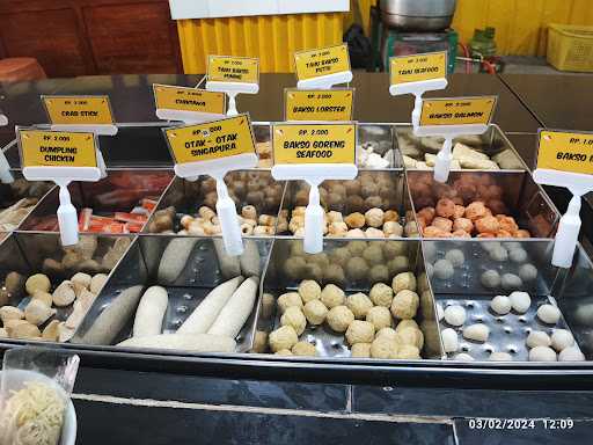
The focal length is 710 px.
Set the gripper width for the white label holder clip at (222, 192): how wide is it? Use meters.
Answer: About 0.079 m
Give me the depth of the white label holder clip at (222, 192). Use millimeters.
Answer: About 698 mm
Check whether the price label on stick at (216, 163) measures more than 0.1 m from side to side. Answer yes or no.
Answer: No
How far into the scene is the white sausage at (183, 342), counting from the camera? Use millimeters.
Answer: About 645 mm
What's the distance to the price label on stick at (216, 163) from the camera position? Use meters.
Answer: About 0.693 m
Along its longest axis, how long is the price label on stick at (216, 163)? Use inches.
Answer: About 5.2 in
